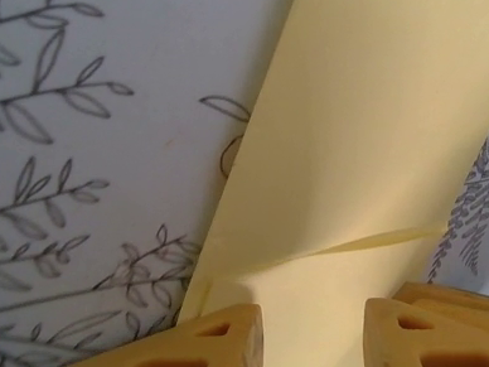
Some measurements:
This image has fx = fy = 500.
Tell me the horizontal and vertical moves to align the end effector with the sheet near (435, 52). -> 0.026 m right and 0.043 m up
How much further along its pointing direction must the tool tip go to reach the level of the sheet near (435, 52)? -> About 0.035 m
